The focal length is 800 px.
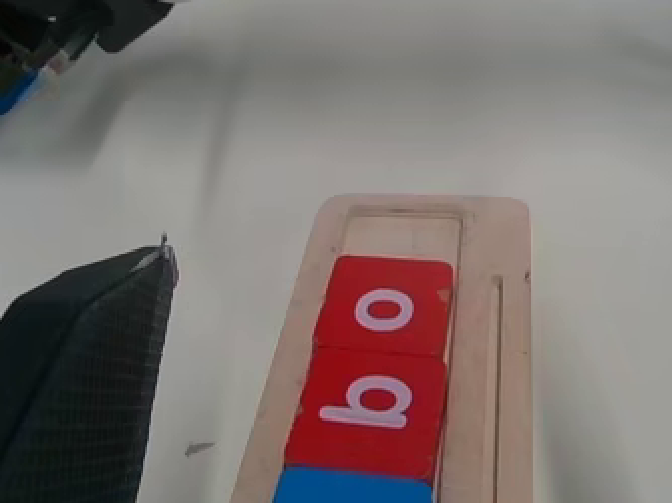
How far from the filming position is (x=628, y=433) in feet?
0.547

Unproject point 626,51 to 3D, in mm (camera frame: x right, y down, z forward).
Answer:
(106, -73, 281)

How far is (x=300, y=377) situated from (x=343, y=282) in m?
0.025

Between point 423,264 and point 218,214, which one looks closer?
point 423,264

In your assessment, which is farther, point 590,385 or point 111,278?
point 590,385

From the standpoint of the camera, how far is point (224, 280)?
0.708 feet

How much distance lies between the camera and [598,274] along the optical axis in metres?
0.201

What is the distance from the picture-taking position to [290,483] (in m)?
0.151

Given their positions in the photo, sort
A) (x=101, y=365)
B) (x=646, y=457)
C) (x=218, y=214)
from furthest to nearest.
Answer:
(x=218, y=214), (x=646, y=457), (x=101, y=365)

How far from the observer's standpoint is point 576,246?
20.9 centimetres

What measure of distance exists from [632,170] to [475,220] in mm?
57

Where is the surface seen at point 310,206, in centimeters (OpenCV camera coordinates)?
(-0.7, -1.3, 23.4)

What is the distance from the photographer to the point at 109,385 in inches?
3.21

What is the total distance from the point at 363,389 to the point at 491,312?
39mm

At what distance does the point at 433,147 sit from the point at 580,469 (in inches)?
4.62

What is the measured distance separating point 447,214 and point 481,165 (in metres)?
0.033

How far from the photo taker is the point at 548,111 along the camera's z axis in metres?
0.258

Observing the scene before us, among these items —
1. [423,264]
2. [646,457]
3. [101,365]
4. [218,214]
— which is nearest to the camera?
[101,365]

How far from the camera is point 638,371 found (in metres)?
0.178

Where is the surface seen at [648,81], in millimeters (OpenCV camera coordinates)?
(108, -59, 265)

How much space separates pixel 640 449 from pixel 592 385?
18 millimetres

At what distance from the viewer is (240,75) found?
294mm

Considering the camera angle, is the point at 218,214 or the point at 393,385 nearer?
the point at 393,385
